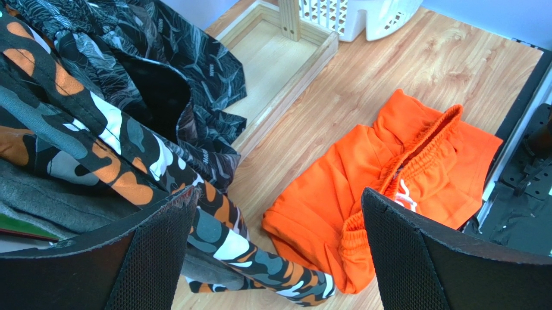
you're the gripper. is the bright orange shorts located at (389,168) less than 200 millimetres from your fingertips? (Y/N) -> N.
